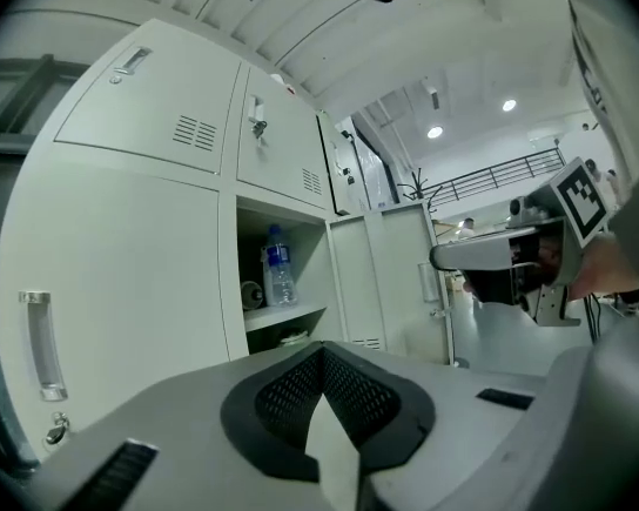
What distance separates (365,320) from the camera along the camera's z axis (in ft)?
1.355

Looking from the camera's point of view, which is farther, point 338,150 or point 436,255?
point 338,150

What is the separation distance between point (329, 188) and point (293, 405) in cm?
51.9

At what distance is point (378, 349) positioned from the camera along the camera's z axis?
392mm

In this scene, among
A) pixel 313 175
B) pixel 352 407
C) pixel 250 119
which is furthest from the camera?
pixel 313 175

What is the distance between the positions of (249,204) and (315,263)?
257 millimetres

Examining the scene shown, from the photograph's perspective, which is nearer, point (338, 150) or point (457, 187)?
point (338, 150)

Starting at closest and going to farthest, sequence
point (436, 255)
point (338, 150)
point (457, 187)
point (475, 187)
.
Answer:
point (436, 255)
point (338, 150)
point (475, 187)
point (457, 187)

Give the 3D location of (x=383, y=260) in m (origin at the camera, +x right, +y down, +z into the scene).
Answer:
(0.151, 0.011, 0.404)

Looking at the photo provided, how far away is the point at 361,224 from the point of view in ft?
1.423

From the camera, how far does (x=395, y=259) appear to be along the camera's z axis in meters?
0.406

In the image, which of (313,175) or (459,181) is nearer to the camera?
(313,175)

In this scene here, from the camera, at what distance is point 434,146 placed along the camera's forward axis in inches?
189.62

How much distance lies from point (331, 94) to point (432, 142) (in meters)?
5.526

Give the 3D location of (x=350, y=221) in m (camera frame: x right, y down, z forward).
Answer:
(0.079, -0.087, 0.444)

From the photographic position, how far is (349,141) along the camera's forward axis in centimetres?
75.8

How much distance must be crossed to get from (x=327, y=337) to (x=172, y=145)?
0.531 metres

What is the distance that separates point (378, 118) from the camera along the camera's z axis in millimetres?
3990

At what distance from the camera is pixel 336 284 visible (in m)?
0.435

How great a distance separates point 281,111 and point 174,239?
450mm

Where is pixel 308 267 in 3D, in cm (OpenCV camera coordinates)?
(-3.3, 3.5, 51.9)

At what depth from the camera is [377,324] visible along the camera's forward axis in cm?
40.0

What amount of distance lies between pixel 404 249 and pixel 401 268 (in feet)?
0.152
